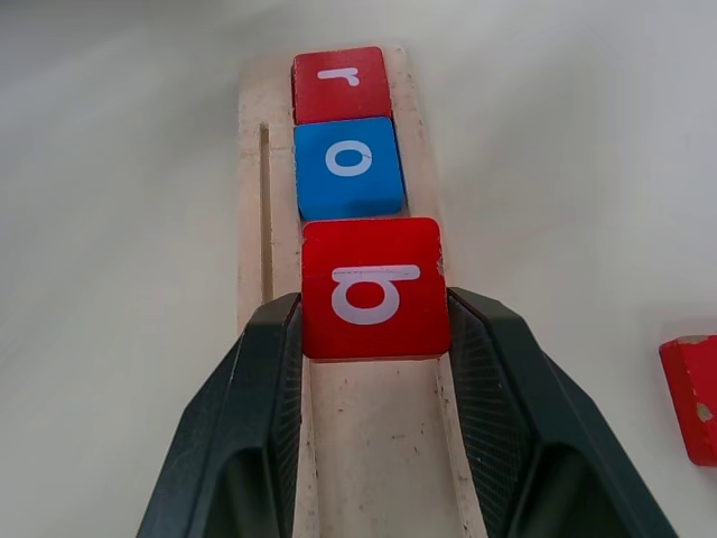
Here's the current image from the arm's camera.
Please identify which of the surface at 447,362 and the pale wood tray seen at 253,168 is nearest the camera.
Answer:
The surface at 447,362.
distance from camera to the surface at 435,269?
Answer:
97 mm.
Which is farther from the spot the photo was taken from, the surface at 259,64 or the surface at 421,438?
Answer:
The surface at 259,64.
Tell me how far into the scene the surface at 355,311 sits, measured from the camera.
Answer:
95 mm.
